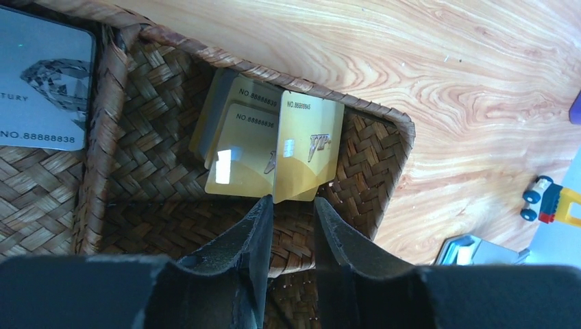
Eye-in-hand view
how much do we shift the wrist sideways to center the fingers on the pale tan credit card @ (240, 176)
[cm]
3.2 cm to the left, roughly.

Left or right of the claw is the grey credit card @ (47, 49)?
left

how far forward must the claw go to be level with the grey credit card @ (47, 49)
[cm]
3.3 cm more.

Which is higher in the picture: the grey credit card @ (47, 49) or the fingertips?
The grey credit card @ (47, 49) is higher in the picture.

